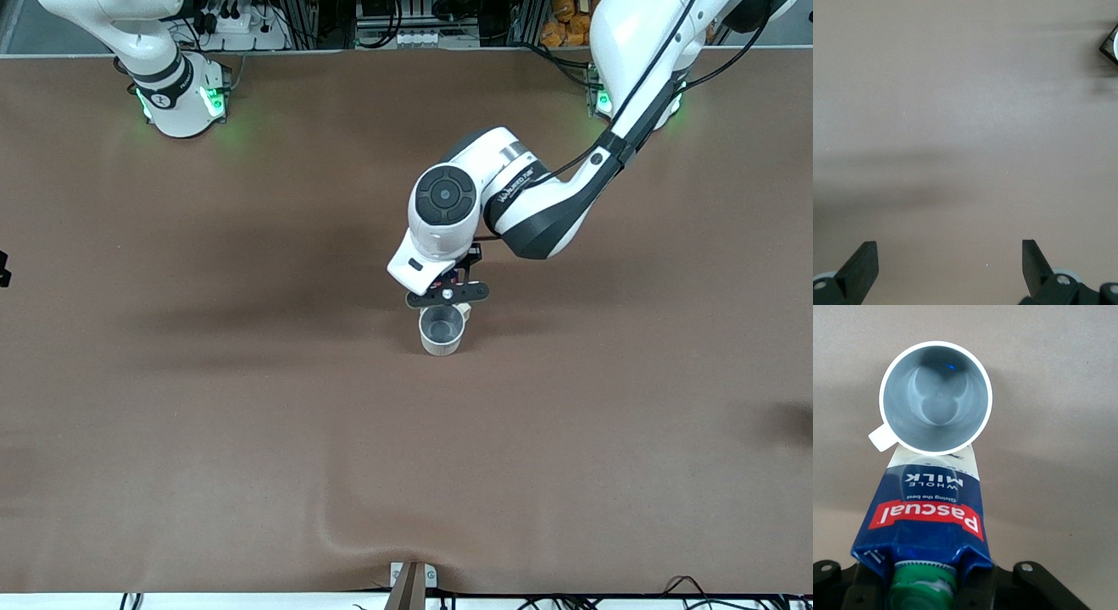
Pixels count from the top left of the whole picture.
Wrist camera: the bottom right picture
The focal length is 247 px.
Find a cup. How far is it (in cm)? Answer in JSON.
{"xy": [935, 397], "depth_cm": 26.8}
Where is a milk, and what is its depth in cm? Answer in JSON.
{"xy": [926, 518], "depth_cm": 11.4}
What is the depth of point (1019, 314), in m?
0.24
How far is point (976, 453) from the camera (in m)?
0.29
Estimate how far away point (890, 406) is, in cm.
19.8
